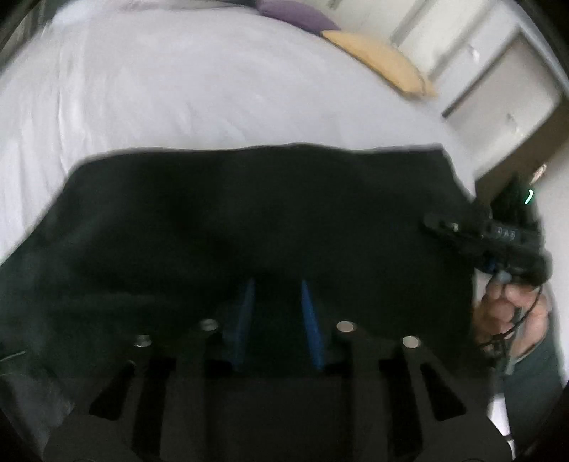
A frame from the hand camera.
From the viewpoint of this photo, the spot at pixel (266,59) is 31 cm away.
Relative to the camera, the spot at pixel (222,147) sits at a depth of 19 cm.
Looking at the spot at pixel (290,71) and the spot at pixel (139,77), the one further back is the spot at pixel (290,71).
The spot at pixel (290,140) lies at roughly 23 cm from the camera.
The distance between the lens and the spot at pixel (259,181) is 17 cm.
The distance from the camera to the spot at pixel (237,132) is 20 cm.
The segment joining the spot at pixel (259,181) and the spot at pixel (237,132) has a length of 7 cm.
